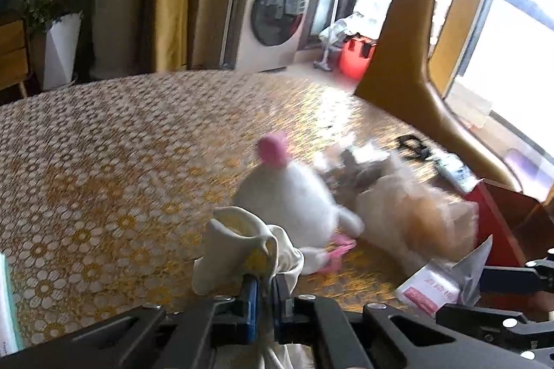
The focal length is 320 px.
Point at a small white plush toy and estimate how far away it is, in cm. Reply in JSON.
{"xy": [282, 191], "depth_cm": 24.3}
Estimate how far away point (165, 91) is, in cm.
49.9
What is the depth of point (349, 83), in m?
2.17
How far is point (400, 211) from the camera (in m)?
0.32
